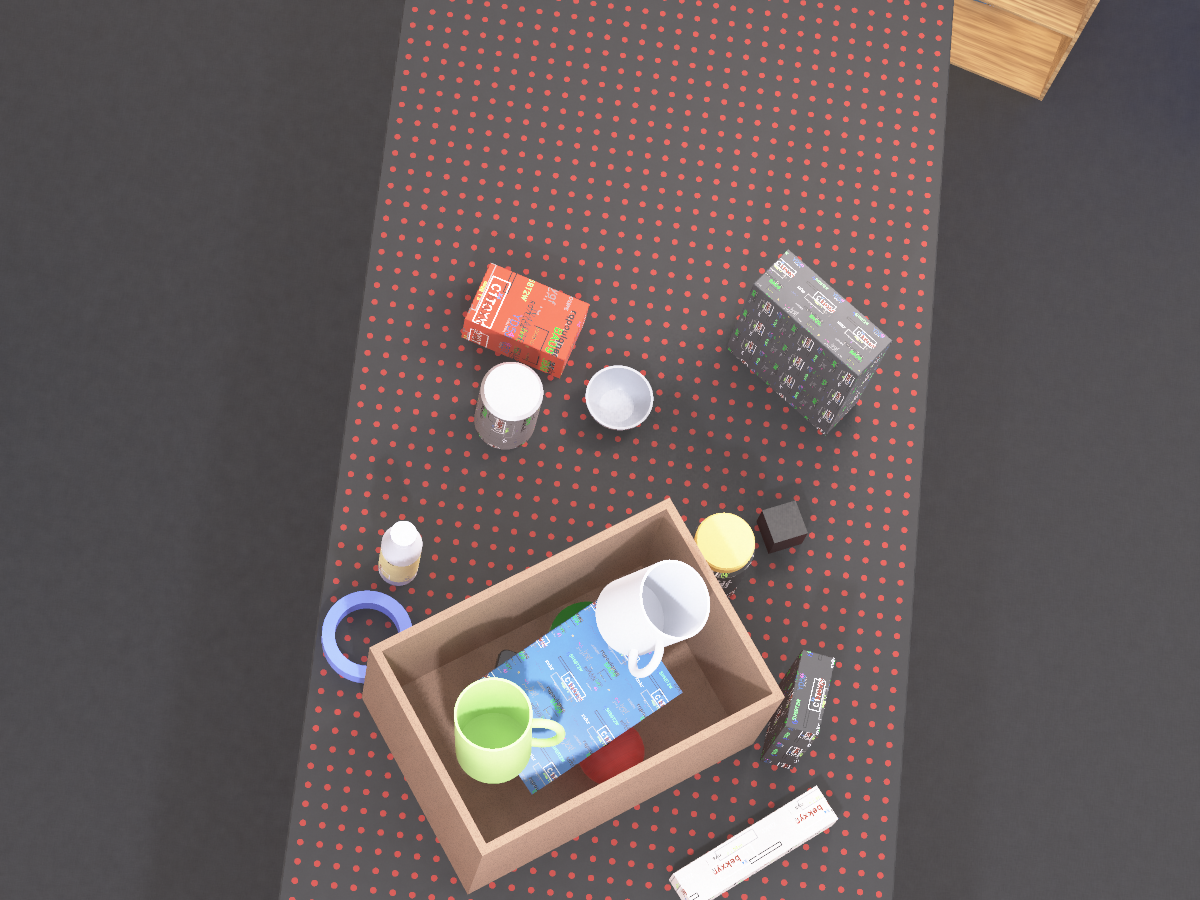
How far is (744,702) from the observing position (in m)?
3.38

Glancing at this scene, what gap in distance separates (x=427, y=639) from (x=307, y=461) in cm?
104.7

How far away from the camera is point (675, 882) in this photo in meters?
3.38

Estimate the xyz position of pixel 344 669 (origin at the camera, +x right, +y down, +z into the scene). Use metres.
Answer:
(-0.295, 0.254, 3.413)

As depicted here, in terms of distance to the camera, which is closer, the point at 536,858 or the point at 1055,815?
the point at 536,858

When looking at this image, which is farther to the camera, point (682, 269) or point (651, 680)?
point (682, 269)

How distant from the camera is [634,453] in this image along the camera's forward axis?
3566mm

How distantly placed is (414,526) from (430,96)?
621 millimetres

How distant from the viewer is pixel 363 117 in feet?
14.69

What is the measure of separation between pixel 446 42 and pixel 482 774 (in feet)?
3.25

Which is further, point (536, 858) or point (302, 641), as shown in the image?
point (302, 641)

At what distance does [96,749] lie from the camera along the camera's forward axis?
411.4cm

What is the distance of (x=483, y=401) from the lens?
135.92 inches

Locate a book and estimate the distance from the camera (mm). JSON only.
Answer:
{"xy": [581, 693], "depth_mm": 3318}

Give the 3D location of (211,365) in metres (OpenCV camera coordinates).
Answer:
(-0.568, -0.124, 4.319)

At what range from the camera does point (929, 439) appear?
14.466 ft

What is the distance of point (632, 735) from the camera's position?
3375 mm

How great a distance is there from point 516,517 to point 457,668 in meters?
0.20
